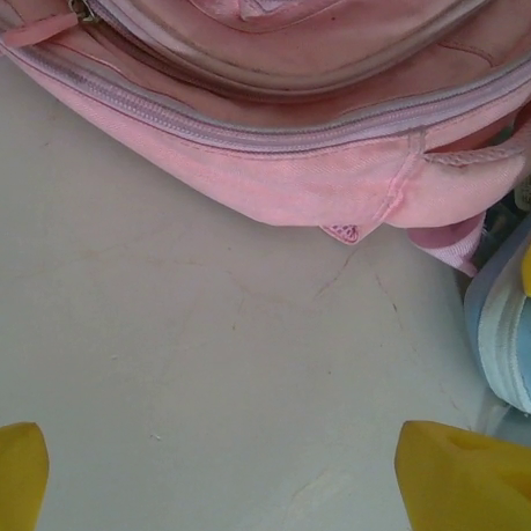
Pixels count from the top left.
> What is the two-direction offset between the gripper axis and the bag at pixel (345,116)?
Right 4.4 centimetres; up 5.4 centimetres.
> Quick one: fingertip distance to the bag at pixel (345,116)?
Approx. 12.1 centimetres.
